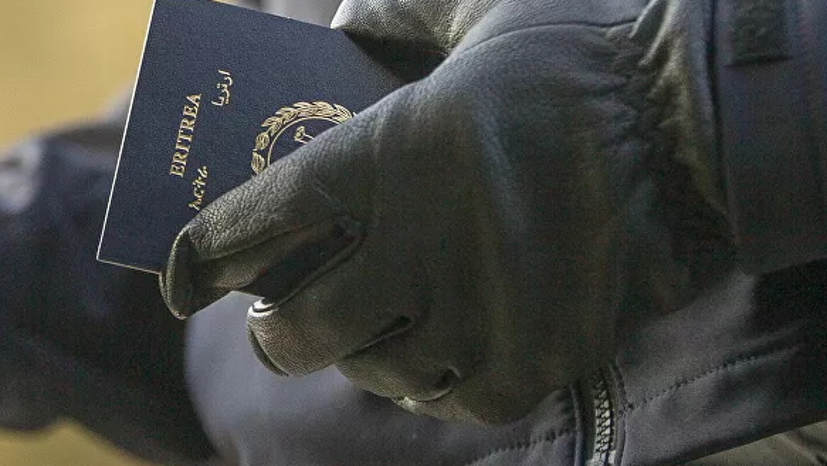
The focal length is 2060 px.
Question: Give me the depth of the blue passport cover. Measure in centimeters. Number only.
Answer: 63.8

Question: Camera-to-black leather glove at x=485, y=192 range in centimeters? Number only.
Answer: 57.7

Question: closest to cam between the point at x=125, y=426 and the point at x=282, y=266?
Answer: point at x=282, y=266

Question: Give me the depth of the jacket zipper at x=600, y=434. Measure in centimeters. Number only.
Answer: 64.7

